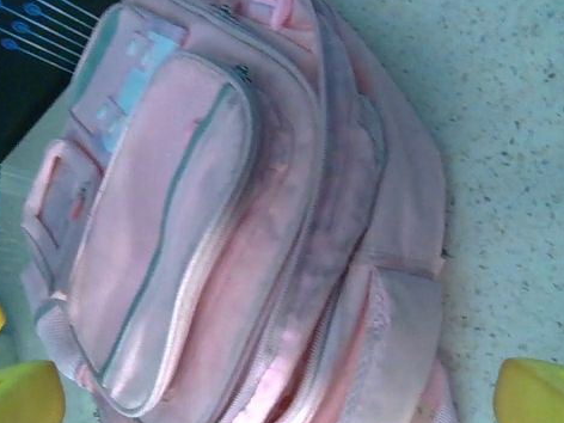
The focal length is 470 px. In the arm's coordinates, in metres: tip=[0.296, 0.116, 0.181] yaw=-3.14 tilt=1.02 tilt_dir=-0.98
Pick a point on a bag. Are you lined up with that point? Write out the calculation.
Bag: at (233, 224)
Spot straight below the gripper: (530, 373)
Error right in the picture ≈ -0.100 m
Error up in the picture ≈ 0.073 m
Picture right, in the arm's axes = (cos(yaw), sin(yaw)) = (cos(-3.14), sin(-3.14)) = (-1.000, -0.002)
Picture up, in the arm's axes = (-sin(yaw), cos(yaw)) = (0.002, -1.000)
Move = error right * picture right + error up * picture up = -0.100 * (-1.000, -0.002) + 0.073 * (0.002, -1.000) = (0.100, -0.073) m
Target = tip + move = (0.296, 0.116) + (0.100, -0.073) = (0.396, 0.043) m
Length of the move = sqrt(0.100^2 + (-0.073)^2) = 0.124 m
Lined up (within 0.02 m)? 0.124 >= 0.02, so no
